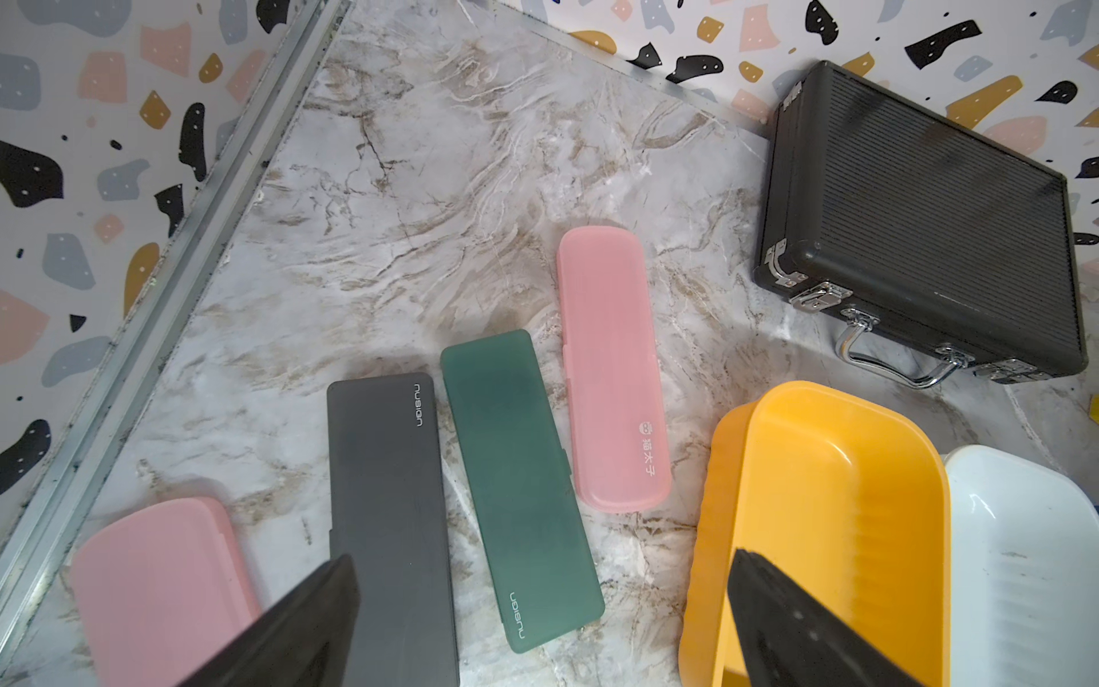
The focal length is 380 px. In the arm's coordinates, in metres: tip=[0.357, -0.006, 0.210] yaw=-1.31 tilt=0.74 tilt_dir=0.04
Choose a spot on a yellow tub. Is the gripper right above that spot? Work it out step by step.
Yellow tub: pixel (833, 499)
Spot straight below the gripper: (491, 504)
Gap right in the picture ~ 0.295 m
Gap up in the picture ~ -0.003 m
Picture right, in the arm's axes = (cos(yaw), sin(yaw)) = (cos(-1.31), sin(-1.31)) = (0.258, -0.966)
Picture up, in the arm's axes = (-sin(yaw), cos(yaw)) = (0.966, 0.258)
Move = gap right * picture right + gap up * picture up = 0.295 * (0.258, -0.966) + (-0.003) * (0.966, 0.258) = (0.073, -0.286) m
Target = tip + move = (0.357, -0.006) + (0.073, -0.286) = (0.430, -0.292) m
Distance to move = sqrt(0.073**2 + (-0.286)**2) = 0.295 m
Lined up (within 0.02 m)? 0.295 >= 0.02, so no
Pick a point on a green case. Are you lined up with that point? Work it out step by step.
Green case: pixel (513, 454)
Spot straight below the gripper: (491, 504)
Gap right in the picture ~ 0.013 m
Gap up in the picture ~ 0.031 m
Picture right, in the arm's axes = (cos(yaw), sin(yaw)) = (cos(-1.31), sin(-1.31)) = (0.258, -0.966)
Picture up, in the arm's axes = (-sin(yaw), cos(yaw)) = (0.966, 0.258)
Move = gap right * picture right + gap up * picture up = 0.013 * (0.258, -0.966) + 0.031 * (0.966, 0.258) = (0.033, -0.005) m
Target = tip + move = (0.357, -0.006) + (0.033, -0.005) = (0.390, -0.011) m
Distance to move = sqrt(0.033**2 + (-0.005)**2) = 0.033 m
Lined up (within 0.02 m)? 0.033 >= 0.02, so no
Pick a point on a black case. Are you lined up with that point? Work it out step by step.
Black case: pixel (910, 216)
Spot straight below the gripper: (491, 504)
Gap right in the picture ~ 0.351 m
Gap up in the picture ~ 0.221 m
Picture right, in the arm's axes = (cos(yaw), sin(yaw)) = (cos(-1.31), sin(-1.31)) = (0.258, -0.966)
Picture up, in the arm's axes = (-sin(yaw), cos(yaw)) = (0.966, 0.258)
Move = gap right * picture right + gap up * picture up = 0.351 * (0.258, -0.966) + 0.221 * (0.966, 0.258) = (0.304, -0.282) m
Target = tip + move = (0.357, -0.006) + (0.304, -0.282) = (0.661, -0.288) m
Distance to move = sqrt(0.304**2 + (-0.282)**2) = 0.415 m
Lined up (within 0.02 m)? 0.415 >= 0.02, so no
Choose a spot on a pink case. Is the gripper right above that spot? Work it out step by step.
Pink case: pixel (612, 370)
Spot straight below the gripper: (491, 504)
Gap right in the picture ~ 0.093 m
Gap up in the picture ~ 0.092 m
Picture right, in the arm's axes = (cos(yaw), sin(yaw)) = (cos(-1.31), sin(-1.31)) = (0.258, -0.966)
Picture up, in the arm's axes = (-sin(yaw), cos(yaw)) = (0.966, 0.258)
Move = gap right * picture right + gap up * picture up = 0.093 * (0.258, -0.966) + 0.092 * (0.966, 0.258) = (0.113, -0.066) m
Target = tip + move = (0.357, -0.006) + (0.113, -0.066) = (0.470, -0.072) m
Distance to move = sqrt(0.113**2 + (-0.066)**2) = 0.131 m
Lined up (within 0.02 m)? 0.131 >= 0.02, so no
